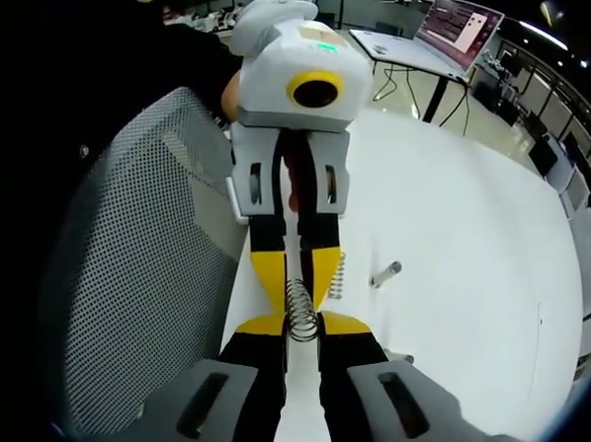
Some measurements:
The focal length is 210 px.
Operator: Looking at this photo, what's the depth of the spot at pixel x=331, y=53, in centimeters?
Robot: 7.0 cm
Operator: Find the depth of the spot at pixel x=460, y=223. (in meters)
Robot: 0.265 m
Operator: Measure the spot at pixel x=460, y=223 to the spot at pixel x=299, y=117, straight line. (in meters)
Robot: 0.313 m
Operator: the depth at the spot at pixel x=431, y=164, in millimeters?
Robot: 332 mm
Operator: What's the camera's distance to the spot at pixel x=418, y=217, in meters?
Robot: 0.270 m
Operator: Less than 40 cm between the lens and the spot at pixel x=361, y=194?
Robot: yes
